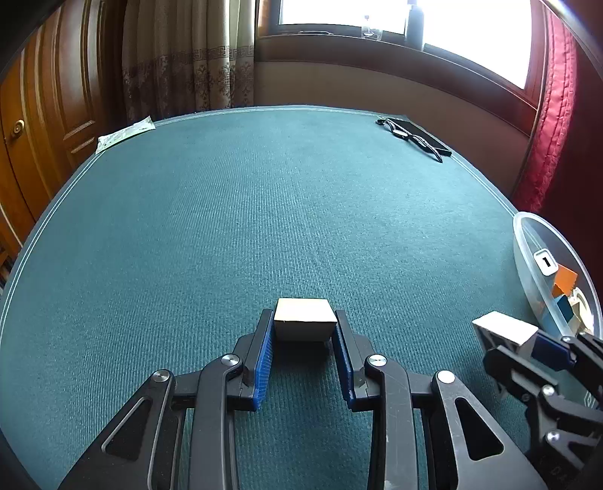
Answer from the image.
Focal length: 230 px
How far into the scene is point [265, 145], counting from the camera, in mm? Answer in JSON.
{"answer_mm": 289}

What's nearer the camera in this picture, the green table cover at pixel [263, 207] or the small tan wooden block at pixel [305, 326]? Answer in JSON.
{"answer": "small tan wooden block"}

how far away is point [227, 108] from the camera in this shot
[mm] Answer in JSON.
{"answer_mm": 694}

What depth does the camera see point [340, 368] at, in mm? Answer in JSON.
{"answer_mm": 86}

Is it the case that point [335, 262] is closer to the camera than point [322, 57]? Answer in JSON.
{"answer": true}

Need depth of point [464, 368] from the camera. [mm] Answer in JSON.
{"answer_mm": 110}

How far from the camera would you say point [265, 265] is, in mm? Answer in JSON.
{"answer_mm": 156}

